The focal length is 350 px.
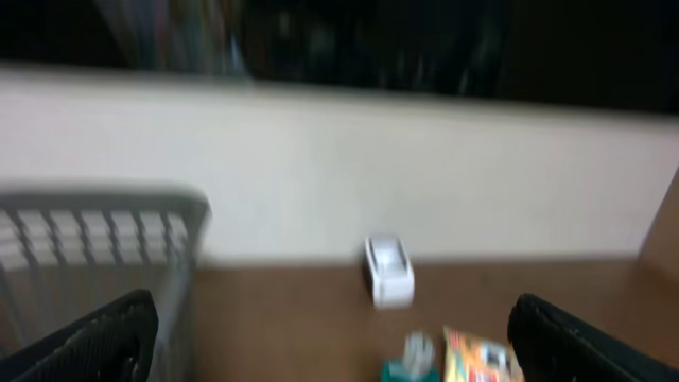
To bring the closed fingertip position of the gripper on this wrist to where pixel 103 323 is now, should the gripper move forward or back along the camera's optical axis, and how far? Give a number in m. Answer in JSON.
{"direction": "back", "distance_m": 0.022}

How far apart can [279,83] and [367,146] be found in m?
0.213

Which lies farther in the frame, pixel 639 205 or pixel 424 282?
pixel 639 205

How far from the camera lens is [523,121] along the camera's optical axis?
0.739 meters

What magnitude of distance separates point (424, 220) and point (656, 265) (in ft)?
2.154

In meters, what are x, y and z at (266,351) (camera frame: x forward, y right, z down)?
(0.569, -0.125, 0.266)

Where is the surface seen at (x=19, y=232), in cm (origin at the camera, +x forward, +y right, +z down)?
(43.9, -41.6, 5.4)

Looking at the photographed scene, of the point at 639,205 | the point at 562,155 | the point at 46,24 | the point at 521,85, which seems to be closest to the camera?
the point at 46,24

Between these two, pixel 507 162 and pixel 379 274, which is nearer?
pixel 379 274

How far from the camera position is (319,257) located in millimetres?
803

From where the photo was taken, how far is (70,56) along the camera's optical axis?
1.920 feet

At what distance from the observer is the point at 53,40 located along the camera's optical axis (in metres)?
0.573

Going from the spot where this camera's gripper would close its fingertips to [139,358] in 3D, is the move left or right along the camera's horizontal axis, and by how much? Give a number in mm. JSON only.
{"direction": "left", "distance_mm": 50}

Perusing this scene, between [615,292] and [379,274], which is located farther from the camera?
[615,292]

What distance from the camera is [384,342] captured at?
60.9cm

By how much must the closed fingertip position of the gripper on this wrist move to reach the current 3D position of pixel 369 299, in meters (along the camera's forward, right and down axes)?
(0.608, 0.057, 0.188)

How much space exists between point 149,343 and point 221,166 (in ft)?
2.055

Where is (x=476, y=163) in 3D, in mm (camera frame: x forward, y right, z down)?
(764, 299, -61)

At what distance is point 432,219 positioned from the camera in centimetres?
80.7

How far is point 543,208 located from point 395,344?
51.9cm

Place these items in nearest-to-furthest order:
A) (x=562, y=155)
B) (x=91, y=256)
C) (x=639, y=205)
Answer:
1. (x=91, y=256)
2. (x=562, y=155)
3. (x=639, y=205)

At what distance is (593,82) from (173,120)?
0.879 meters

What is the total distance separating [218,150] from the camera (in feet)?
2.188

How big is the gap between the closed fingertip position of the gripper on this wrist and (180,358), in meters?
0.413

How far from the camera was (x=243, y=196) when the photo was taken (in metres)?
0.714

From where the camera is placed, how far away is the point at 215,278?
71.6 centimetres

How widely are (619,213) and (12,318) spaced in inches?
49.27
